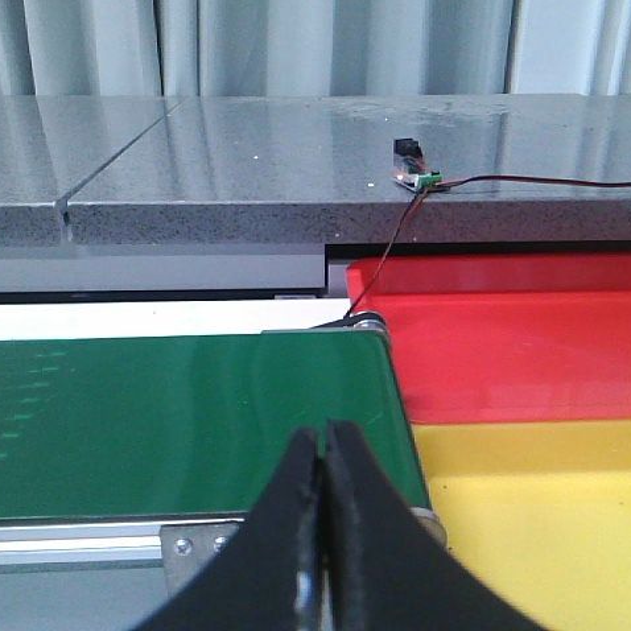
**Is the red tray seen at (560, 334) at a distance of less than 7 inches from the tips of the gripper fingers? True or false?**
false

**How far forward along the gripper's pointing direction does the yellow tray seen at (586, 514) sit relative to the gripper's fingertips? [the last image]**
Looks like 7.1 inches.

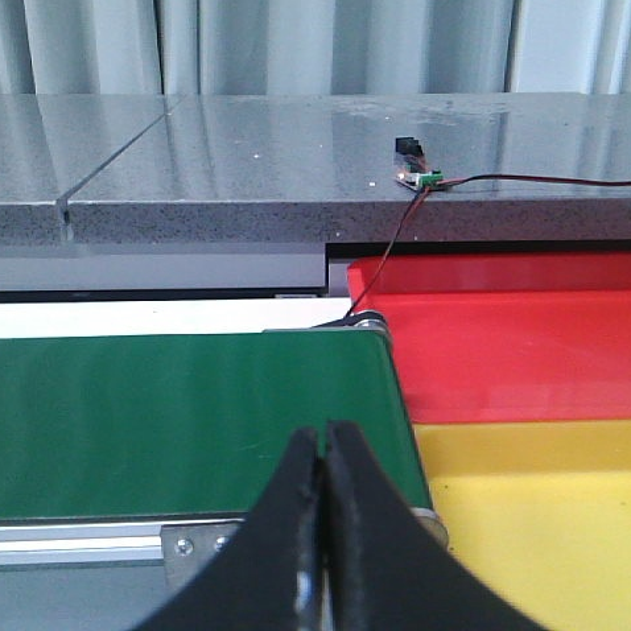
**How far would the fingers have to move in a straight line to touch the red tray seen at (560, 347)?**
Around 16.7 inches, I'd say.

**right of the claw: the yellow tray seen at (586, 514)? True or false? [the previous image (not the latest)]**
true

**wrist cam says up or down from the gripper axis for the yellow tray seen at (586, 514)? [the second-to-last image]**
The gripper should go down.

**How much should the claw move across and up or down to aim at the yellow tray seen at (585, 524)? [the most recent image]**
Roughly 5.3 inches right and 6.1 inches down.

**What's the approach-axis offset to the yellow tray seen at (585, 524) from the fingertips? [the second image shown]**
6.8 inches forward.

